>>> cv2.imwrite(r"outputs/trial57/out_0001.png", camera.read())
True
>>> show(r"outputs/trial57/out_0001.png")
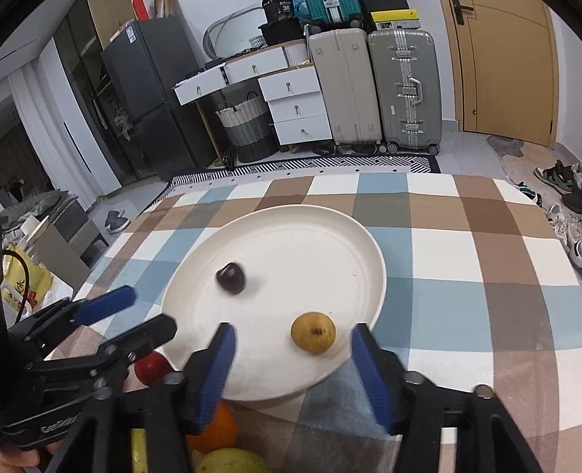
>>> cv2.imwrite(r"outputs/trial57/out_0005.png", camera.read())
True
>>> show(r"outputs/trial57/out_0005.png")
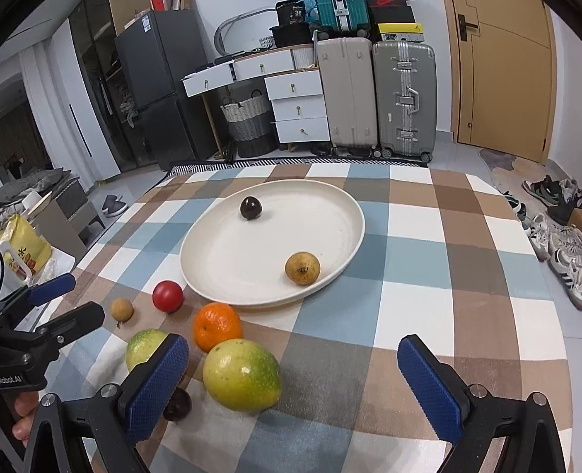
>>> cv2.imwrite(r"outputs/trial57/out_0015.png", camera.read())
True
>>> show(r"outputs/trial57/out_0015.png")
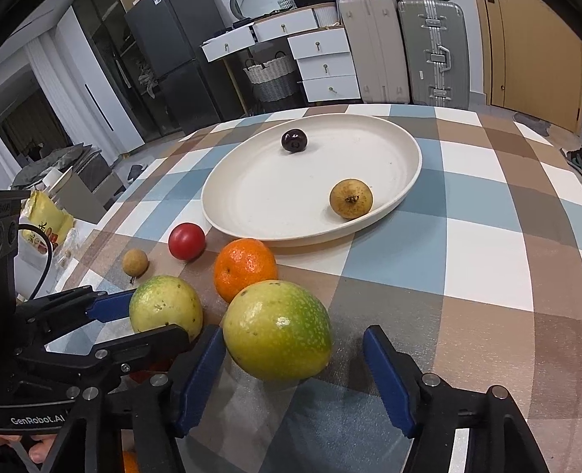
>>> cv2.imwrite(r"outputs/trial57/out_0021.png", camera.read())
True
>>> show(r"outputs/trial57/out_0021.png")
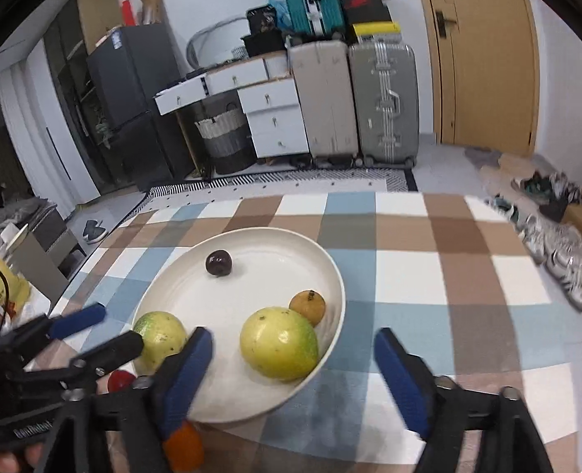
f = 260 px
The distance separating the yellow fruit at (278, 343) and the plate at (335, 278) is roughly 3 inches.
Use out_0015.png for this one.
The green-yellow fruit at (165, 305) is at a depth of 5 inches.
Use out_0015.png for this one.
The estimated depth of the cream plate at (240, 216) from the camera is 9 inches.
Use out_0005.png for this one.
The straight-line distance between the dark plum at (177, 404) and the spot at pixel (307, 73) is 61 inches.
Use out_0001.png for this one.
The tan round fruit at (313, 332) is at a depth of 6 inches.
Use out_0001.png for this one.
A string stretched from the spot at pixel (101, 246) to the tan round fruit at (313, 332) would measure 79 inches.
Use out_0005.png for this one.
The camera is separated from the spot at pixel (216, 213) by 12 inches.
